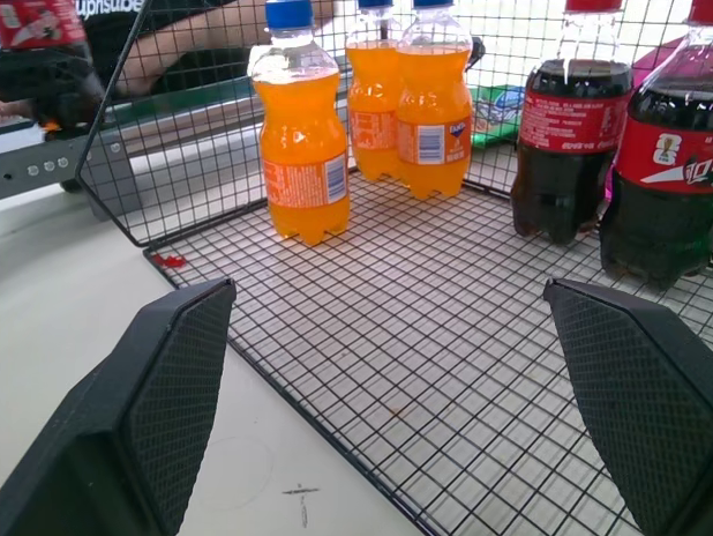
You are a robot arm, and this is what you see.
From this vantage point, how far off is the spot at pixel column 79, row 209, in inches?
16.8 in
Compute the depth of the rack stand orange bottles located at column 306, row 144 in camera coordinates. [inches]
12.1 in
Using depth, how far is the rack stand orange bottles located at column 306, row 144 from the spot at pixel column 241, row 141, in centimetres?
19.8 cm
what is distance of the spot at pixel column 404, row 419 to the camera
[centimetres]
21.4 cm
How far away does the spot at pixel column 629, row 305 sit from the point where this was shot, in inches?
3.1 in
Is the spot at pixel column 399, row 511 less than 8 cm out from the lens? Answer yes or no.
no
